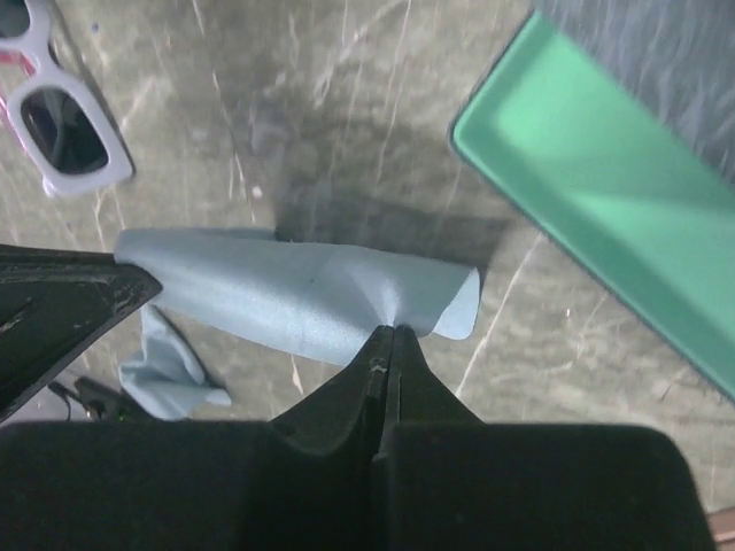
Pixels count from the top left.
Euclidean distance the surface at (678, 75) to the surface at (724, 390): 140 mm
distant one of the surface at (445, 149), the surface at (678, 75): the surface at (445, 149)
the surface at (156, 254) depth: 194 mm
